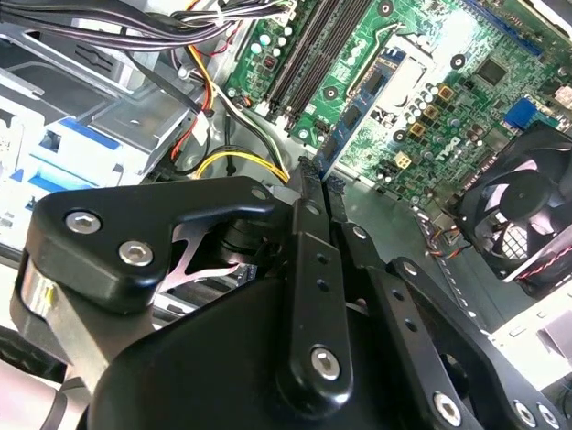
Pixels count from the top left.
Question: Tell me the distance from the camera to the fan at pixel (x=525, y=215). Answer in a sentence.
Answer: Seen from the camera, the fan at pixel (x=525, y=215) lies at a depth of 241 millimetres.

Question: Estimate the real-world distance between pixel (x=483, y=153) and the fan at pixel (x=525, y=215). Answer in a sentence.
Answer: Between pixel (x=483, y=153) and the fan at pixel (x=525, y=215), the distance is 110 millimetres.

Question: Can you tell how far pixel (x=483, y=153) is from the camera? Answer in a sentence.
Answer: The range from the camera to pixel (x=483, y=153) is 333 millimetres.

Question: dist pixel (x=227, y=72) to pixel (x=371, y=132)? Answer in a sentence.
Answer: The 3D distance between pixel (x=227, y=72) and pixel (x=371, y=132) comes to 136 millimetres.

